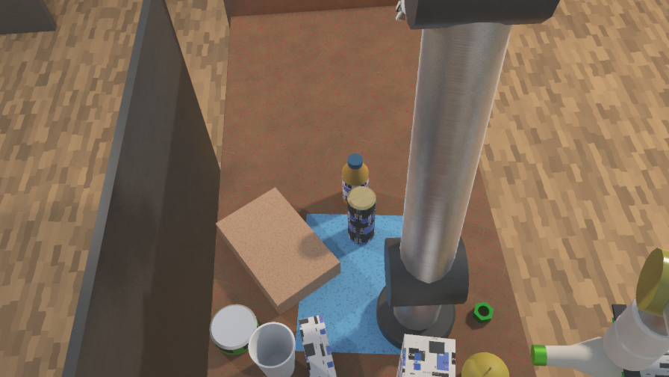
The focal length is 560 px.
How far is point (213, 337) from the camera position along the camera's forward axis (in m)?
0.98

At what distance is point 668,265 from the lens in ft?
1.89

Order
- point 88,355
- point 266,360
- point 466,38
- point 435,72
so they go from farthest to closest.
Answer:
point 266,360 > point 88,355 > point 435,72 > point 466,38

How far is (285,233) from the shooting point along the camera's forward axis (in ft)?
3.58

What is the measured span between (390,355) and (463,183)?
1.479ft

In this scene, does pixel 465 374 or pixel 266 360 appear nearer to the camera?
pixel 465 374

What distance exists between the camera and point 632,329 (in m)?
0.67

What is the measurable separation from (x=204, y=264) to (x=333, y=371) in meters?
0.92

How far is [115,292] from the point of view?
103.3cm

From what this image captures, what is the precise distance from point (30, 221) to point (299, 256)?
5.358 feet

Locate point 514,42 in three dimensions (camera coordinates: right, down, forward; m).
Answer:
(0.884, -0.719, 2.749)

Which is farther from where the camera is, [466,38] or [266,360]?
[266,360]

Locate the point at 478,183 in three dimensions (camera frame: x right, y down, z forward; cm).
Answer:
(30.9, -1.0, 120.0)

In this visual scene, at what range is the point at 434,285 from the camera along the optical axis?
0.83 m

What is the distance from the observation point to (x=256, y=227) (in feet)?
3.62

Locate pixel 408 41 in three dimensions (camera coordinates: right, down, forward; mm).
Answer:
(194, -387, 1474)

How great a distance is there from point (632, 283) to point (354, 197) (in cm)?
144.3

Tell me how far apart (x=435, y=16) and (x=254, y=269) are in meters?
0.69

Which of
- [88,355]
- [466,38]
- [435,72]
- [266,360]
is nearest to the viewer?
[466,38]

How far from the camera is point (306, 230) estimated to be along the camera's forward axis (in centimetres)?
109.5

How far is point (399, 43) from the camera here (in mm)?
1471

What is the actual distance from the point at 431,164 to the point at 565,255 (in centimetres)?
163.1
